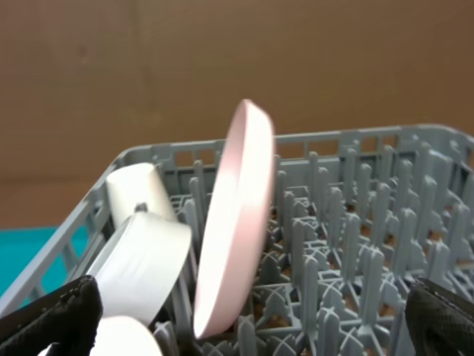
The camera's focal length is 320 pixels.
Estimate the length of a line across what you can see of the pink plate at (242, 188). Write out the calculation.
Physical size ~ 14.8 cm
Edges: (214, 334), (259, 109)
Apparent size = sqrt((259 - 214)**2 + (334 - 109)**2) = 229 px
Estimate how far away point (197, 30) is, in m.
0.521
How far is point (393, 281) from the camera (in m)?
0.325
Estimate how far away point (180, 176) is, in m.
0.490
